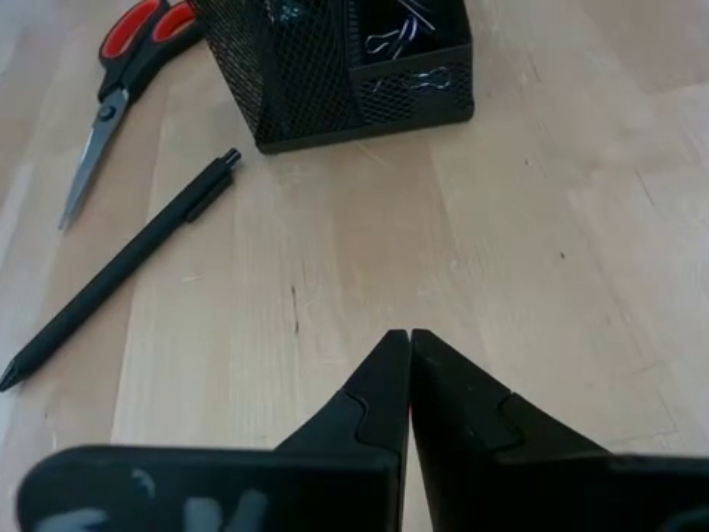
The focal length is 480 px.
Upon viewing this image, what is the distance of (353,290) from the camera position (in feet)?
0.60

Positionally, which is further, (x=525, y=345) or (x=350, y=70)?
(x=350, y=70)

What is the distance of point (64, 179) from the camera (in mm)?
262

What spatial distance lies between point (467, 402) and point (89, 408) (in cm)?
16.3

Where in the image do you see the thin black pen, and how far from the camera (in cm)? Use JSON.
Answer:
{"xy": [117, 274], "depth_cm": 20.9}

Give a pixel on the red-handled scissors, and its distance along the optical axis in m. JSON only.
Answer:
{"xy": [117, 82], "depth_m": 0.288}

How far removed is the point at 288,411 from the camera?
6.37 inches

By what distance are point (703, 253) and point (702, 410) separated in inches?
2.18

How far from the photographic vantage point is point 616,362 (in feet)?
0.49

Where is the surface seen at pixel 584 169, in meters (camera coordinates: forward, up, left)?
(0.190, 0.038, -0.091)

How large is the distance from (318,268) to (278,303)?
21mm

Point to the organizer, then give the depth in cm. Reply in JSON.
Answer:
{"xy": [347, 67], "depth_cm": 19.7}

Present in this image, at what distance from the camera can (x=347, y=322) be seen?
0.577ft

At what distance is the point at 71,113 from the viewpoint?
29.7cm

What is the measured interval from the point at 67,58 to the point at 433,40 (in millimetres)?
281

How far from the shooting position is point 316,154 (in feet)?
0.75

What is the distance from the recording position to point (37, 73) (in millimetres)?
335

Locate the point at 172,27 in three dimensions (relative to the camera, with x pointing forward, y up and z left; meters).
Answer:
(0.313, 0.157, 0.120)

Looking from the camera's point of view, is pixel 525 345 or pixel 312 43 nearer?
pixel 525 345

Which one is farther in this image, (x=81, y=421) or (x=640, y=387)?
(x=81, y=421)
